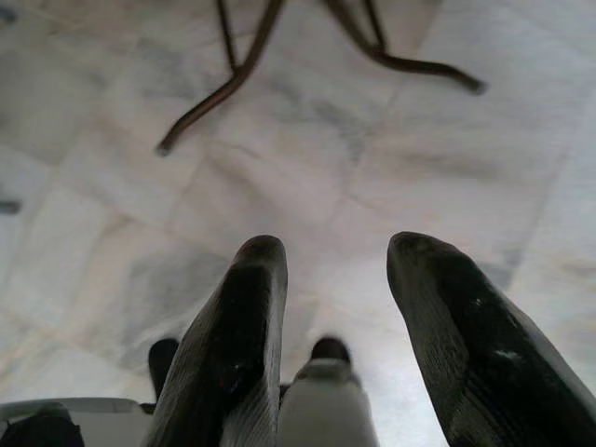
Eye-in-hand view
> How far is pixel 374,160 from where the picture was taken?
72.0 cm.
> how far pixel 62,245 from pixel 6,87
43.3 cm.
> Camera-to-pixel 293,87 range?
79.6 cm.
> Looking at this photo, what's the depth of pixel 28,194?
82.6 cm.
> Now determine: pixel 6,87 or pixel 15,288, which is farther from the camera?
Pixel 6,87.
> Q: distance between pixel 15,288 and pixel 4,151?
33.3 cm.
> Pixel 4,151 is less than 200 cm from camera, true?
Yes.
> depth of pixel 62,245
76.5 cm.
